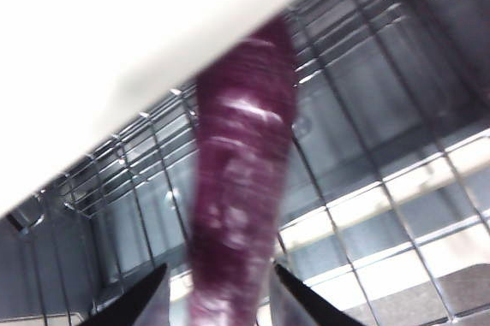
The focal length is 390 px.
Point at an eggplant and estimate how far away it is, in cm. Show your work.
Location: (242, 208)
Edges: (194, 190), (282, 194)
Size in the image = sqrt((282 - 194)^2 + (194 - 190)^2) = 88 px
Physical size: about 3.2 cm
Depth = focal length * physical size / size in the image = 390 * 3.2 / 88 = 14.2 cm
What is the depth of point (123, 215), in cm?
29.3
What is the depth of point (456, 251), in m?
0.17
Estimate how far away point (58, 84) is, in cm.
7.1
